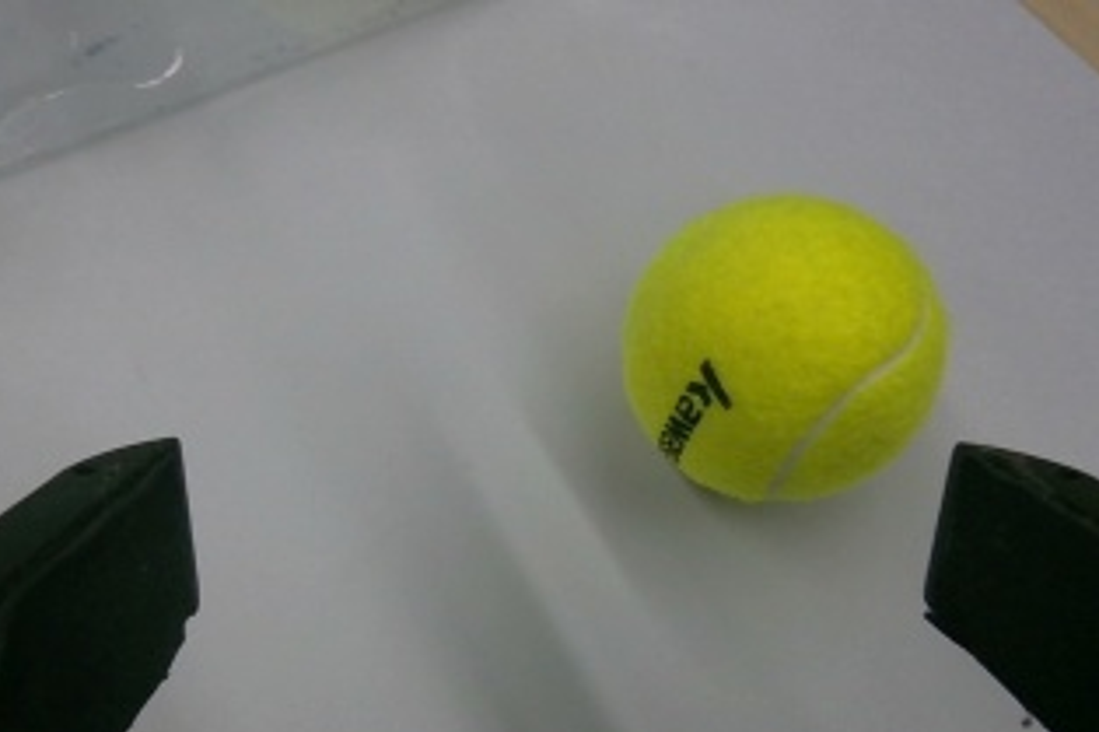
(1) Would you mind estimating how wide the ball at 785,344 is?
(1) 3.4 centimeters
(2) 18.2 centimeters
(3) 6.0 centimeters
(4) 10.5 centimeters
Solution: (3)
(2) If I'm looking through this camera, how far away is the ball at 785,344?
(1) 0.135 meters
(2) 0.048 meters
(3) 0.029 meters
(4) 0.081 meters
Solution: (1)
